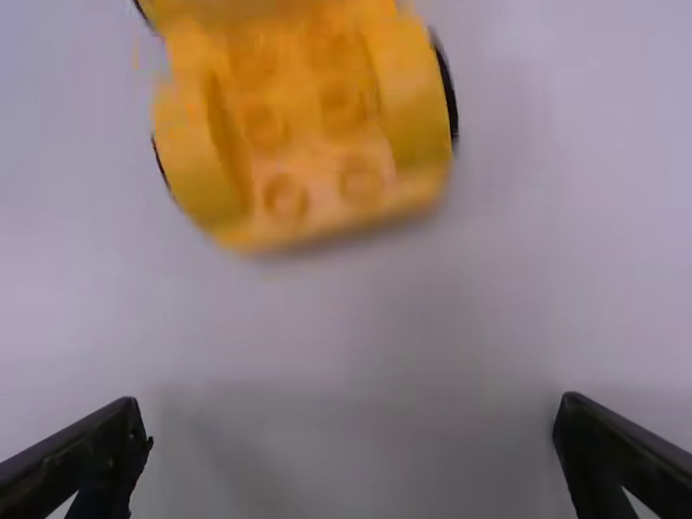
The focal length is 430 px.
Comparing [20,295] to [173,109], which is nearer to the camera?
[173,109]

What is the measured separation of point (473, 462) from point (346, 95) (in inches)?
3.46

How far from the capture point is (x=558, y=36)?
0.106 meters

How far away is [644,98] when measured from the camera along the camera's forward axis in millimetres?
102

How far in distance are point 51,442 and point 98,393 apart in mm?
45

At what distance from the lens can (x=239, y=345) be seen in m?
0.109

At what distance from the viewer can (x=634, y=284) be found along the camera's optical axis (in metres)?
0.099

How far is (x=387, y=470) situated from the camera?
102 millimetres

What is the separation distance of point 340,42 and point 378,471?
9.7cm

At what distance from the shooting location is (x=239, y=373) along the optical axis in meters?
0.109

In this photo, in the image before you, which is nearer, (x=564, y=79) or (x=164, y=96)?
(x=164, y=96)

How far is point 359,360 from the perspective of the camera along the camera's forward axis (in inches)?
4.14

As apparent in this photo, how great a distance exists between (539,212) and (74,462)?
0.109 metres

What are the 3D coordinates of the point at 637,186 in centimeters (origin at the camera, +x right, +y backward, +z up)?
(7.0, -10.1, 1.9)

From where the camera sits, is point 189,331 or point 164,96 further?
point 189,331

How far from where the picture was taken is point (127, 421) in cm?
8.9

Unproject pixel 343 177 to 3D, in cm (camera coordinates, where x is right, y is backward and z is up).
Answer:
(-0.1, -8.7, 1.8)

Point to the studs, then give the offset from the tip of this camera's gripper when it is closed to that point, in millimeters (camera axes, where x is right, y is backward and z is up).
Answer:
(359, 180), offset (2, 8, 52)
